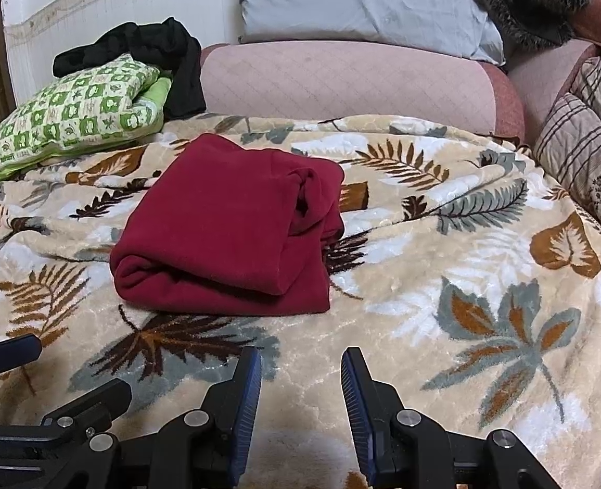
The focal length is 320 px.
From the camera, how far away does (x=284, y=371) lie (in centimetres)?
19.9

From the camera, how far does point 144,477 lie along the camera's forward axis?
5.8 cm

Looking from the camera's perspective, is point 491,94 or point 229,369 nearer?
point 229,369

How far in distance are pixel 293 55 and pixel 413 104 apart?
0.860 ft

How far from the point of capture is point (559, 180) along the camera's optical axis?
1.489ft

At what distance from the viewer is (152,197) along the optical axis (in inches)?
11.41

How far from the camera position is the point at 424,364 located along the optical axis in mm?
199

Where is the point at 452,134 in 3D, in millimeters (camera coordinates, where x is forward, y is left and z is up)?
(546, -291, 217)

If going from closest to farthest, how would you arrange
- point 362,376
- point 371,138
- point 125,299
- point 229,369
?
point 362,376
point 229,369
point 125,299
point 371,138

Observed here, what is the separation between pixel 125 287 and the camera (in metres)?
0.230

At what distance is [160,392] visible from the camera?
181 millimetres

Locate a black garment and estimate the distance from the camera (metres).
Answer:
(157, 52), 0.592 metres

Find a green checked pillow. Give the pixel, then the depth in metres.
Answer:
(74, 114), 0.478 metres

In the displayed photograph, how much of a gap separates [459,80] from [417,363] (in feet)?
1.999

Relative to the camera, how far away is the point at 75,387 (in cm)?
17.6

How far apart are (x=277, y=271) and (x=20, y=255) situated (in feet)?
1.108

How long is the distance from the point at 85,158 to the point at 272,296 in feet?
1.768

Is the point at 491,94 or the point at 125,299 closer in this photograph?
the point at 125,299

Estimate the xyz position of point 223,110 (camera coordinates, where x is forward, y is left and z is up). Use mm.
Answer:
(604, 155, 277)
